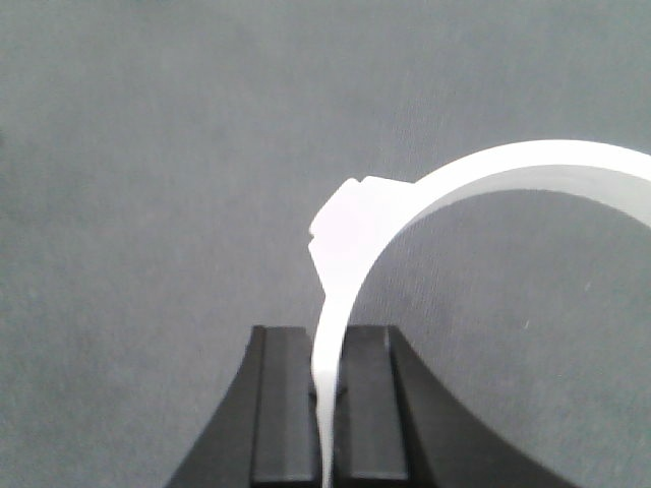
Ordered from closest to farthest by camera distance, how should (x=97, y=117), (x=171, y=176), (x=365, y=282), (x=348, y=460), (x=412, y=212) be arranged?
1. (x=348, y=460)
2. (x=412, y=212)
3. (x=365, y=282)
4. (x=171, y=176)
5. (x=97, y=117)

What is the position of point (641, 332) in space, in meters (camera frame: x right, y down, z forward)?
(0.212, 0.069, 0.336)

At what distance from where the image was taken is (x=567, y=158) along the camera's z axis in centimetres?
12.4

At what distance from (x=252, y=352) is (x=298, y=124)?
37.7cm

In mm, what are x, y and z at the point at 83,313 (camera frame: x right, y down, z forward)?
(-172, 61, 366)

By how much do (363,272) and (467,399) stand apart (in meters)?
0.239

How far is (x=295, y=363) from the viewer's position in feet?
0.329

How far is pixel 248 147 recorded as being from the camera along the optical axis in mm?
449

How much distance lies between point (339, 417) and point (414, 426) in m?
0.012

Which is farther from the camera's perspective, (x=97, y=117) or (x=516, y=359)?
(x=97, y=117)

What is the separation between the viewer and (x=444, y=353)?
337 millimetres

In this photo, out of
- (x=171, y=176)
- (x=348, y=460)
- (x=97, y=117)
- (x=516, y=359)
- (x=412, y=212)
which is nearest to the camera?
(x=348, y=460)

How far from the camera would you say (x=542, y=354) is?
0.333 meters

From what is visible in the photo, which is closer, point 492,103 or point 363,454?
point 363,454

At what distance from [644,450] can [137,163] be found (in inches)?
16.75

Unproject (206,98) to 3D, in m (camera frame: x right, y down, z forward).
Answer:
(-0.111, -0.127, 0.486)

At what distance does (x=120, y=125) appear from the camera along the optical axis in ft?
1.544

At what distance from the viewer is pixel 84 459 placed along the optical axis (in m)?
0.313

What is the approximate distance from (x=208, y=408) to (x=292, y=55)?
351mm

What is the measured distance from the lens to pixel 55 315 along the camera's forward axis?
1.203ft

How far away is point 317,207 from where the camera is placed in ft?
1.340

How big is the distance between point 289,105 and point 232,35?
0.411ft

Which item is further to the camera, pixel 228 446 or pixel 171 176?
pixel 171 176
